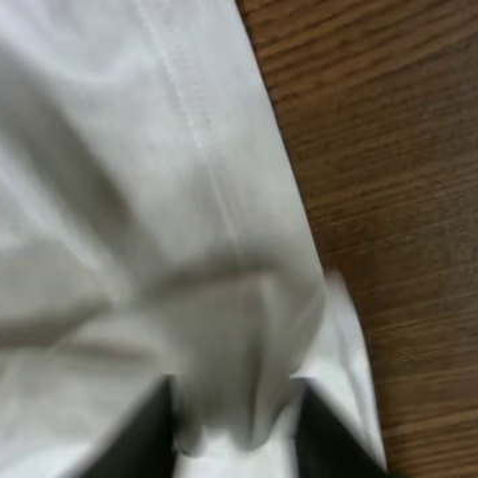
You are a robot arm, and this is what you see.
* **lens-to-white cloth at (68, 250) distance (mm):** 147
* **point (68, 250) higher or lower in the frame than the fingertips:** higher
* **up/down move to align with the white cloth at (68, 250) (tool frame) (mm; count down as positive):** -6
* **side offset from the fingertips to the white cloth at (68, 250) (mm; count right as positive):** -60
